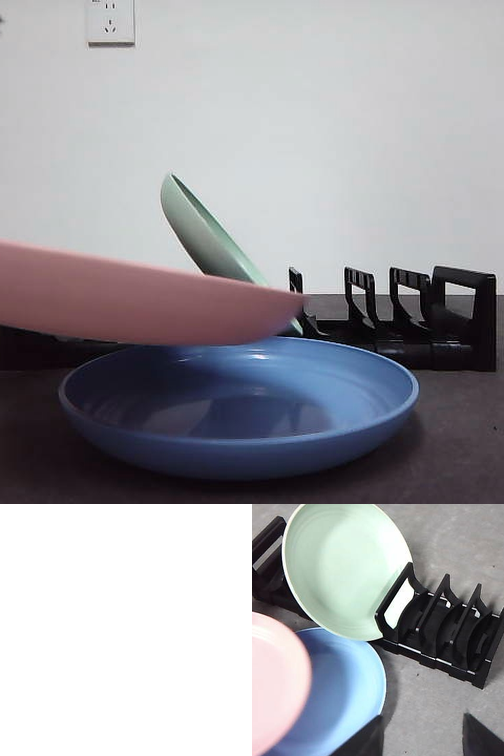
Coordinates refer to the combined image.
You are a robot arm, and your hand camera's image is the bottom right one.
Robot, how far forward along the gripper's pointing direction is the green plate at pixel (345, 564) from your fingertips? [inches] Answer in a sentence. Ignoring sideways offset, the green plate at pixel (345, 564) is ahead of the fingertips along the gripper's axis by 13.9 in.
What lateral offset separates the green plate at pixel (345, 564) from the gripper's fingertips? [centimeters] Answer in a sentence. To be in line with the green plate at pixel (345, 564), the fingertips should slide 11.0 cm left.
